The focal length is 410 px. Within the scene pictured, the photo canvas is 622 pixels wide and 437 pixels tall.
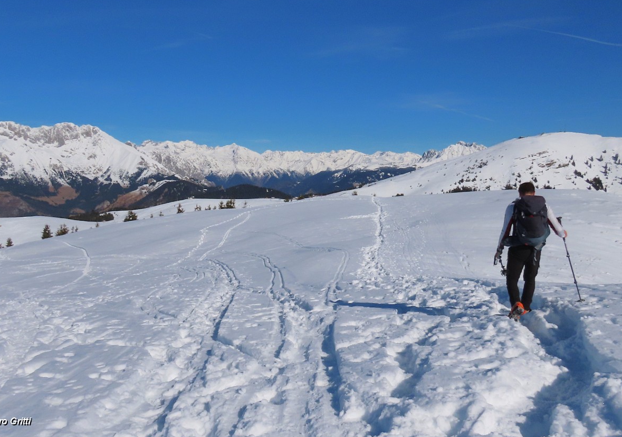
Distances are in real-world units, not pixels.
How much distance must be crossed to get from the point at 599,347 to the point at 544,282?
5611 mm

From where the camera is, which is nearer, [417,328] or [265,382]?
[265,382]

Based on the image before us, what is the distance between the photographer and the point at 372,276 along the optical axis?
42.8 ft

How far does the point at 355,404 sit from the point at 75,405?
3.91 meters

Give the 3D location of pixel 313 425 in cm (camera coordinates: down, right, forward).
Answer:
(252, 3, 503)

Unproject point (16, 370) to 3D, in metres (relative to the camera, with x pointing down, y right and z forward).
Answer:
(2.65, -5.11, 7.15)

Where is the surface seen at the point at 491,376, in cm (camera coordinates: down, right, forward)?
(215, 246, 559)

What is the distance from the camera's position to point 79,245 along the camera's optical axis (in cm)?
2917

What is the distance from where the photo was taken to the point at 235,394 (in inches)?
232

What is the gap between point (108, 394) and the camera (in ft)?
19.7

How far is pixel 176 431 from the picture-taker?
5.04 m

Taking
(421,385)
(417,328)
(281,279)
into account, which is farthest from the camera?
(281,279)

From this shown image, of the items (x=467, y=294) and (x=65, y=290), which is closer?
(x=467, y=294)

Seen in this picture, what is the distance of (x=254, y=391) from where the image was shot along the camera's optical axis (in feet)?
19.6

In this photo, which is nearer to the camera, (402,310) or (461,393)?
(461,393)

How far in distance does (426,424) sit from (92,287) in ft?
45.0

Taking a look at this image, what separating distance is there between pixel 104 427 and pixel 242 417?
1.76 metres

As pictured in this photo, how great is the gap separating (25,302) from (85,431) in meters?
9.44

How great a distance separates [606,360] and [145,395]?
6479 millimetres

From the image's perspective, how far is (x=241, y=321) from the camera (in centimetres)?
935

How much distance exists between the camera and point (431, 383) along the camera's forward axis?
5585mm

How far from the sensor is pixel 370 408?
5231 millimetres

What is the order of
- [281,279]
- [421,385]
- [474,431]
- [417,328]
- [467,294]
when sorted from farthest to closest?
[281,279]
[467,294]
[417,328]
[421,385]
[474,431]
